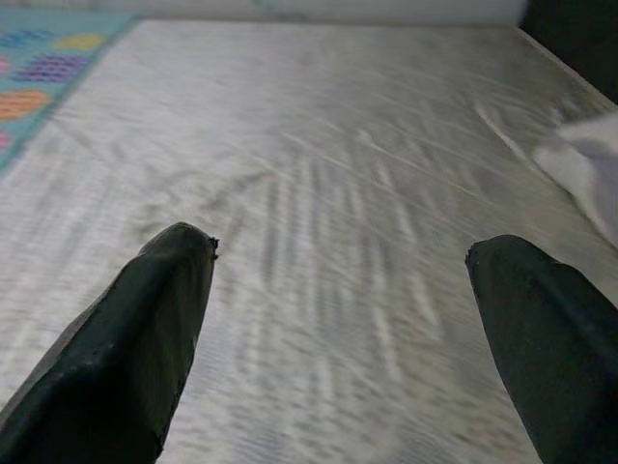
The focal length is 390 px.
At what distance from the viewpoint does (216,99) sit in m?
0.846

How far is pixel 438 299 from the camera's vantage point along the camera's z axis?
498 mm

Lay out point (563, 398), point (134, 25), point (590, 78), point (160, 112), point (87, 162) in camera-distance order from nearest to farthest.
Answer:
point (563, 398), point (87, 162), point (160, 112), point (590, 78), point (134, 25)

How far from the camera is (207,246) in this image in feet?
0.318

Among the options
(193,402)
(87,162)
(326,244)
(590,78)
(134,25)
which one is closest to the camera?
(193,402)

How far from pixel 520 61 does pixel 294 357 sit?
103.1 cm

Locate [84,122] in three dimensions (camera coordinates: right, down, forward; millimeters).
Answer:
(-439, -210, 766)

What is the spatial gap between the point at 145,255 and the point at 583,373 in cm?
8.0

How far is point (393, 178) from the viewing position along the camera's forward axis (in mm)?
674

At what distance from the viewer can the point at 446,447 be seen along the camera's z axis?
376 millimetres

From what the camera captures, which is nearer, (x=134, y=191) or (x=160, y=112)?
(x=134, y=191)

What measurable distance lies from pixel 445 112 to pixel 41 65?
0.935m

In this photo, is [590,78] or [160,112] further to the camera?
[590,78]

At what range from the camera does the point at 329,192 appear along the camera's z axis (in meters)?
0.638

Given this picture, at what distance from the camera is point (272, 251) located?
542mm

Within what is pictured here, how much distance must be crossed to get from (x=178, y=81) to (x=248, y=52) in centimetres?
23.0

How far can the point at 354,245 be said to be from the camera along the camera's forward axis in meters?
0.558

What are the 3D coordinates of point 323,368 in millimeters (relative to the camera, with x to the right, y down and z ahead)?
(16, 150, 426)

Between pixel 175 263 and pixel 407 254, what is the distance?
1.643 ft

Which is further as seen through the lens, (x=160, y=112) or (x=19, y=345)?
(x=160, y=112)

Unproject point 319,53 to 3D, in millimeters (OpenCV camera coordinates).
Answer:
(26, -468, 1043)

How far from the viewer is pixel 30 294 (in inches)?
18.92

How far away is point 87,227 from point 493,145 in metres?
0.725
